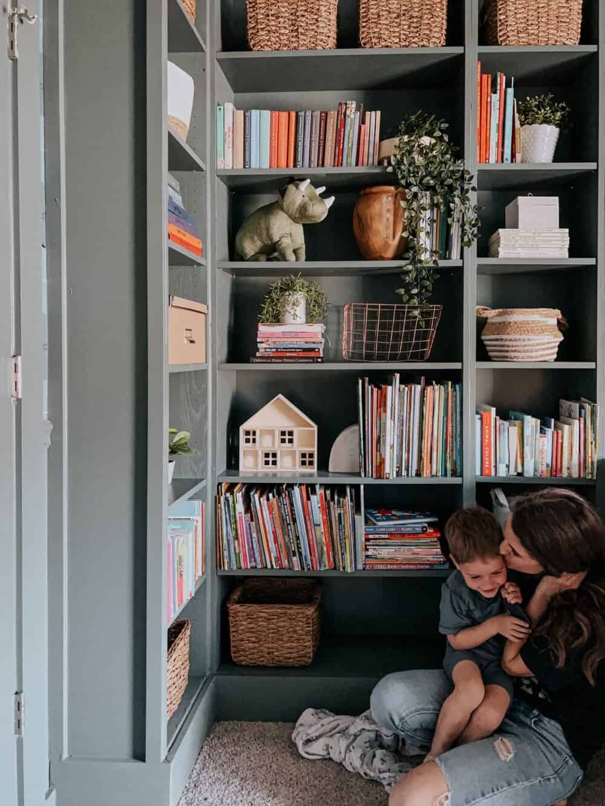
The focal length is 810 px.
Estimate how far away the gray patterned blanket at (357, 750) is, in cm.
232.0
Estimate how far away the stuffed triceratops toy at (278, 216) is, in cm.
265.4
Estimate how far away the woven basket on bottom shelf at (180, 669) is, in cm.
226.4
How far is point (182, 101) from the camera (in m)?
2.240
